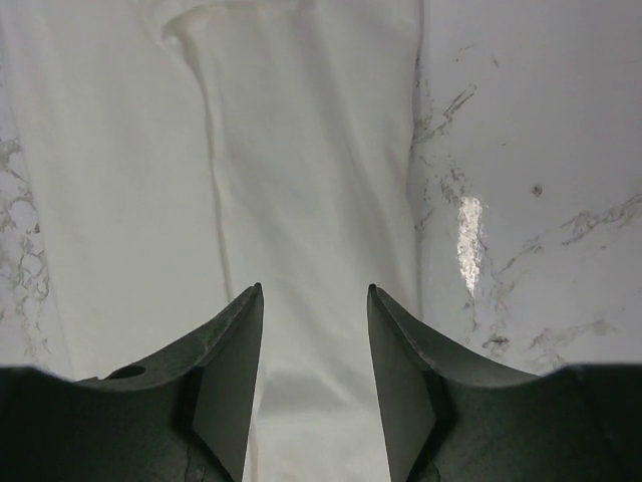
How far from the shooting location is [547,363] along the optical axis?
0.20 m

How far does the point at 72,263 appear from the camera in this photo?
0.855 ft

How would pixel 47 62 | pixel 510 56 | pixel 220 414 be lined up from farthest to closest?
pixel 47 62
pixel 510 56
pixel 220 414

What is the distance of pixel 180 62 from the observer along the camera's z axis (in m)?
0.21

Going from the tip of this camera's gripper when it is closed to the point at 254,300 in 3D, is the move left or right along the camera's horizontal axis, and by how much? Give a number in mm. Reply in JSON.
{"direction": "left", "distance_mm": 20}

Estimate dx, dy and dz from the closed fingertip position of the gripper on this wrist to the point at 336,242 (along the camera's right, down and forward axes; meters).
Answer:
(0.011, -0.020, 0.067)

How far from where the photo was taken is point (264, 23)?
197 millimetres

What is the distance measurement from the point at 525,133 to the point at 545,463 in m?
0.18

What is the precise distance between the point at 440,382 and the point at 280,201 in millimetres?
164

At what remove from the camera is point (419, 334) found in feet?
0.32

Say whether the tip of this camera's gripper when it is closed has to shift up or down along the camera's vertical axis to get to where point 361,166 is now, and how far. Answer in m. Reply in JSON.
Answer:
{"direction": "up", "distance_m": 0.060}

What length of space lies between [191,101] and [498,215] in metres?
0.17

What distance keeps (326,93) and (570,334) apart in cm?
17.5

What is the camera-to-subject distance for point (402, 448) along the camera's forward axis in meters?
0.09

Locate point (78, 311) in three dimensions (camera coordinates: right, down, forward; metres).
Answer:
(-0.167, 0.048, 0.270)

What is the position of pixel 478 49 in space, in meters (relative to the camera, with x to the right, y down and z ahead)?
(0.074, -0.088, 0.179)

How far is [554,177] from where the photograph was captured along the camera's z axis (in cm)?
18.4

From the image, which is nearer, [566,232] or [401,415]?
[401,415]

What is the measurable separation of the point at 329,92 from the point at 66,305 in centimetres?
22.9

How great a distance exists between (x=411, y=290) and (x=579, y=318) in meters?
0.08

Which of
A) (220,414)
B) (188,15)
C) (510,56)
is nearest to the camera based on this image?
(220,414)

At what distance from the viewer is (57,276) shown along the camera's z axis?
26.7 cm

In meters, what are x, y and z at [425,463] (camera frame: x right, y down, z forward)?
(0.020, 0.041, 0.072)

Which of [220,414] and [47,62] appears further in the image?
[47,62]

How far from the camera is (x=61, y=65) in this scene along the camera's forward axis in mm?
228

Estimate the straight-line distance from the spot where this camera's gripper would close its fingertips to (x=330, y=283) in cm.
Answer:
7.4

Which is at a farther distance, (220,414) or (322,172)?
(322,172)
